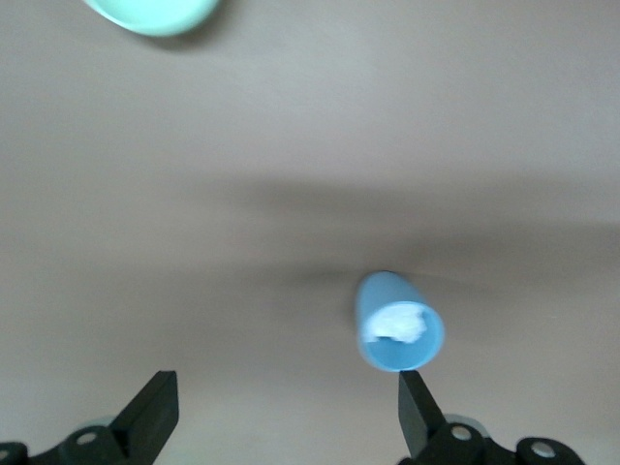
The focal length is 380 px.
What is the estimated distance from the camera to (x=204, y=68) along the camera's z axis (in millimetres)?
377

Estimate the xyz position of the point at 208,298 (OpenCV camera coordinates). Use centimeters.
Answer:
(-12.7, 7.6, 45.7)

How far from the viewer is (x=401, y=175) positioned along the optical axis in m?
0.413

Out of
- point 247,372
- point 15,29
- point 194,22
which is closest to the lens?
point 194,22

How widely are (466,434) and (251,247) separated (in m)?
0.356

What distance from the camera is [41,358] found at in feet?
1.581

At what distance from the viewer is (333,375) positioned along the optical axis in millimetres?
495

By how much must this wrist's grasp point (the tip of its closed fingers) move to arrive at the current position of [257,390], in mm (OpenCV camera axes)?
(-64, 144, 336)

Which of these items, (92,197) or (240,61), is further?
(92,197)

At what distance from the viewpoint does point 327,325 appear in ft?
1.546

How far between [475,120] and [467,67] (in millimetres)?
54

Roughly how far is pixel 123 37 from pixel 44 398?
0.471 m

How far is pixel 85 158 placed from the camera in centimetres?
40.3

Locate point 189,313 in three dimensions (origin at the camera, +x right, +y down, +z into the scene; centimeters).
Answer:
(-15.3, 9.5, 46.3)

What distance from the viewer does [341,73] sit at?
38.0 cm

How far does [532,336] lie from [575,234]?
0.458 feet

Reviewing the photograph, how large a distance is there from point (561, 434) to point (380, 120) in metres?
0.510

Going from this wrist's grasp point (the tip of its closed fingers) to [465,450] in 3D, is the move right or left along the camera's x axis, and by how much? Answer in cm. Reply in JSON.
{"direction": "right", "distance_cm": 5.0}

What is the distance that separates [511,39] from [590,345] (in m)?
0.392

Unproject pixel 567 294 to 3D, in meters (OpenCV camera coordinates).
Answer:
(0.314, 0.071, 0.460)

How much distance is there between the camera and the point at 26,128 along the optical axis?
1.290 feet

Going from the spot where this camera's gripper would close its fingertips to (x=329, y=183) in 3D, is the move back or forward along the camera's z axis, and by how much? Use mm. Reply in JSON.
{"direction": "forward", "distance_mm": 250}

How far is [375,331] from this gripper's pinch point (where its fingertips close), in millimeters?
255

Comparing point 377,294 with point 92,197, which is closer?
point 377,294

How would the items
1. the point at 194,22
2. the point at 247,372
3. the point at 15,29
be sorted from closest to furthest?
1. the point at 194,22
2. the point at 15,29
3. the point at 247,372

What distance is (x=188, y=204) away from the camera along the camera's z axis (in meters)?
0.421

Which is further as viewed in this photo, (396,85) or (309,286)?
(309,286)
